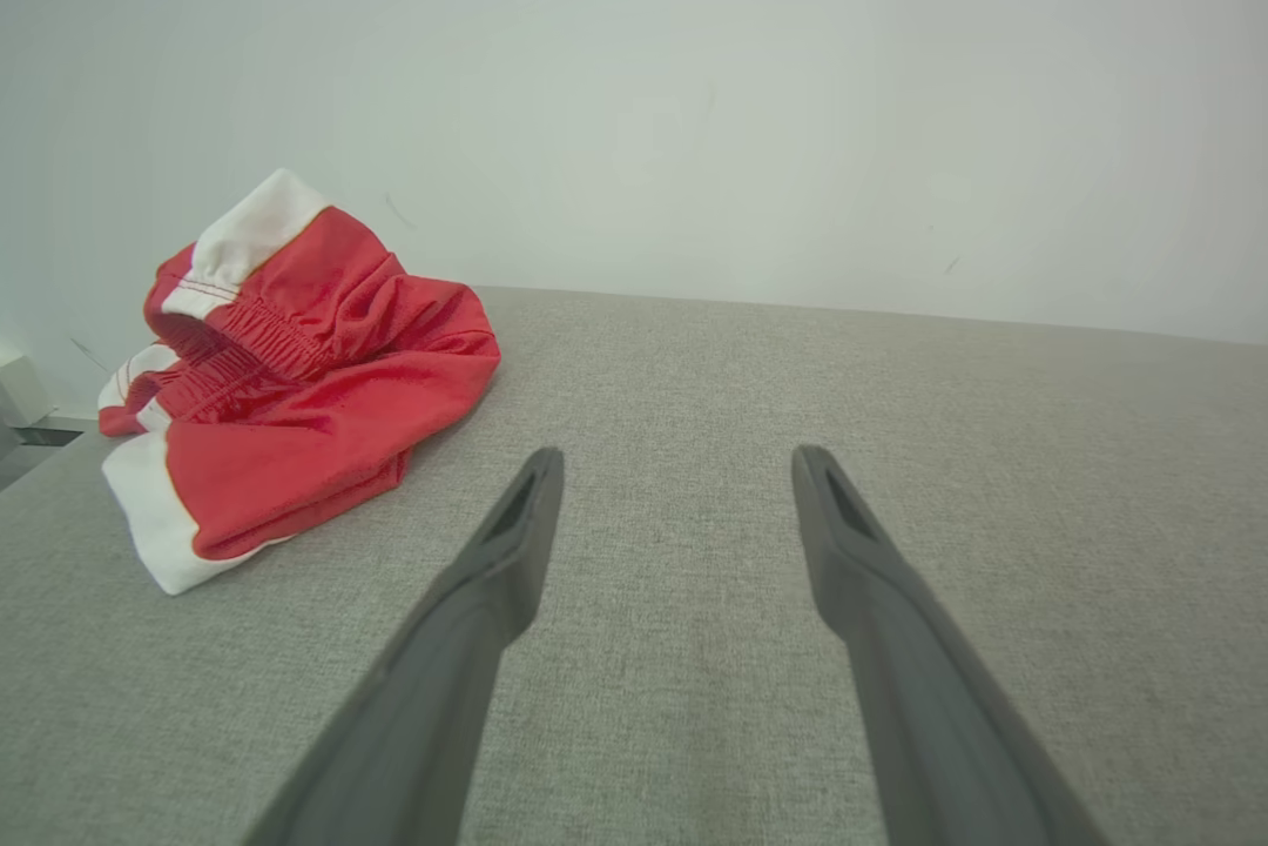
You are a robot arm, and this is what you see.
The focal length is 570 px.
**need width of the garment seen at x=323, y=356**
14.8 cm.

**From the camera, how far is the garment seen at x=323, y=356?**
23.6 cm.

